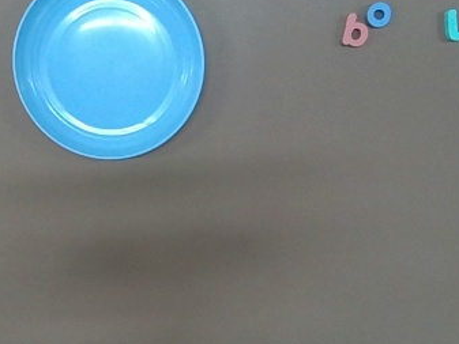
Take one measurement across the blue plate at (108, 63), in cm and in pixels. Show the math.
True size ≈ 19.9 cm
Edge pixels: (12, 62), (204, 62)
Apparent size = 204 - 12 = 192 px
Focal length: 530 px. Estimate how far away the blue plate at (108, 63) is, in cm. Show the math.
Depth = focal length × true size / apparent size = 530 × 19.9 / 192 = 54.9 cm
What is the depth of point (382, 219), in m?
0.601
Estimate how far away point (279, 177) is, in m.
0.592
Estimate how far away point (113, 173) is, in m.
0.593
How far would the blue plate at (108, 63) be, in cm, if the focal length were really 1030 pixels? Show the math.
Depth = focal length × true size / apparent size = 1030 × 19.9 / 192 = 106.8 cm
